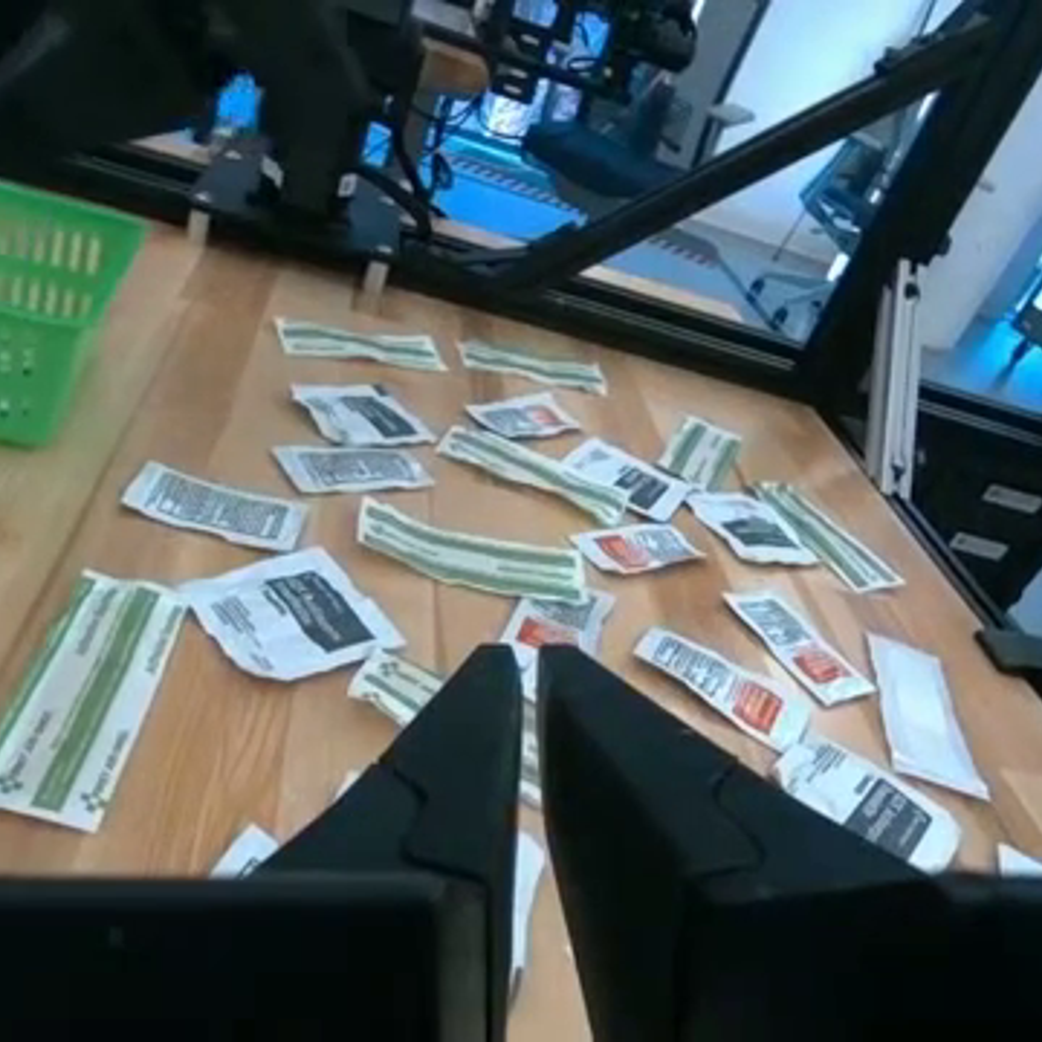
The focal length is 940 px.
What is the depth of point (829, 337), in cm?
62.3
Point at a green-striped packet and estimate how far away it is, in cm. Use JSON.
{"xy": [44, 768], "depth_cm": 23.0}
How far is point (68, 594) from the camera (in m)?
0.281
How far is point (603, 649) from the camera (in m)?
0.339
